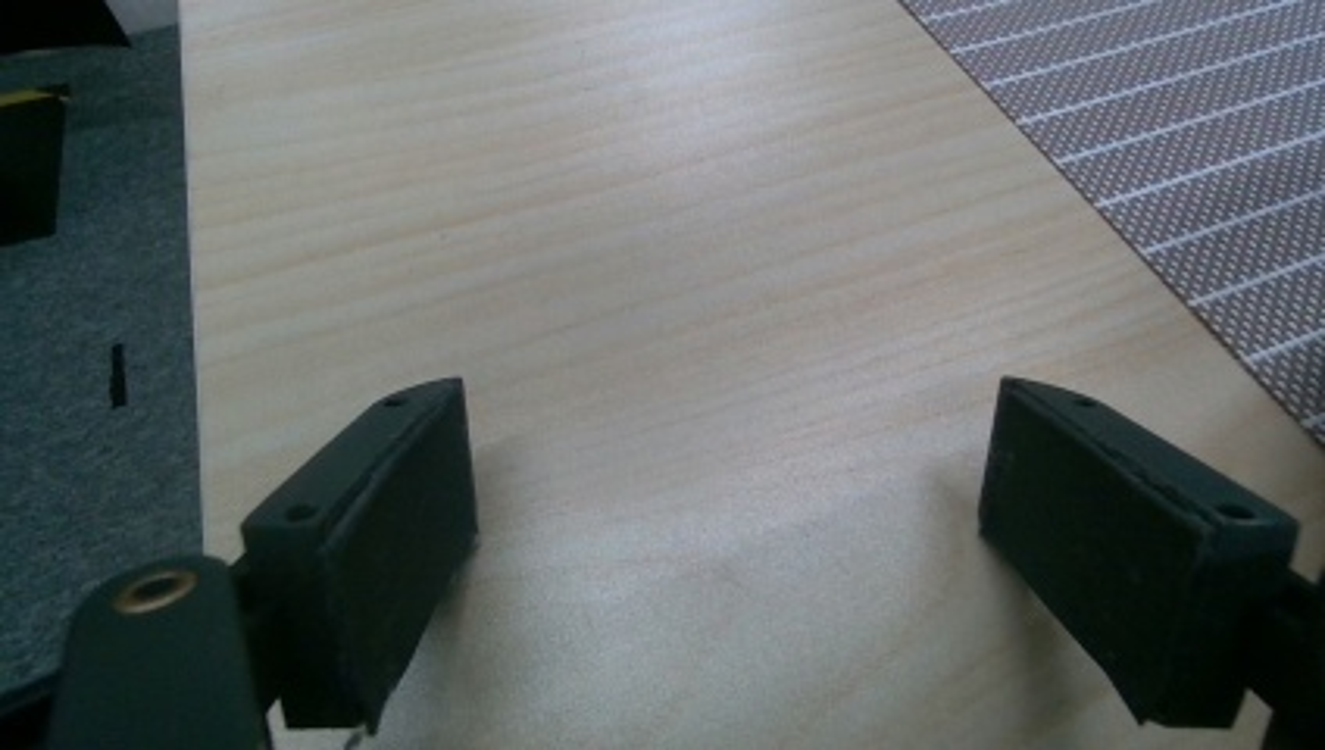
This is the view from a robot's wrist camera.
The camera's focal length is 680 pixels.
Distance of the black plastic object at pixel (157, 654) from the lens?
approx. 5.0 centimetres
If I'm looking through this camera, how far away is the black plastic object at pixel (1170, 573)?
approx. 6.4 centimetres
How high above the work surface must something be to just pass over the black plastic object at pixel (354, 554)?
approx. 4.1 centimetres
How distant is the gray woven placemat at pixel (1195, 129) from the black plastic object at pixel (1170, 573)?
approx. 12.7 centimetres
